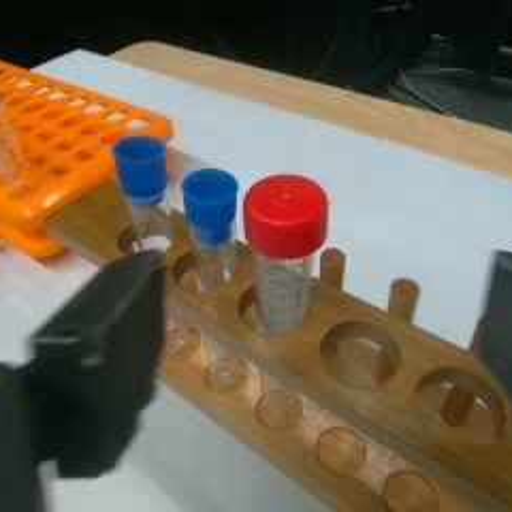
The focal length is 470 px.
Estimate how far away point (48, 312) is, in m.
0.263
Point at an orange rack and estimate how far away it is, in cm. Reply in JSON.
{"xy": [71, 122], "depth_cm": 33.0}
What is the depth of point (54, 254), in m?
0.291
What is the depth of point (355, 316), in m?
0.141
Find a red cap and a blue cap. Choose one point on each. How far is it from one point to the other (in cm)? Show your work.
Red cap: at (284, 201), depth ≈ 11.0 cm
Blue cap: at (210, 184), depth ≈ 13.5 cm
Gap in the image plane ≈ 2.3 cm
Depth gap = 13.5 - 11.0 = 2.5 cm
Straight-line distance = sqrt(gap in the image plane^2 + depth gap^2) = sqrt(2.3^2 + 2.5^2) = 3.4 cm
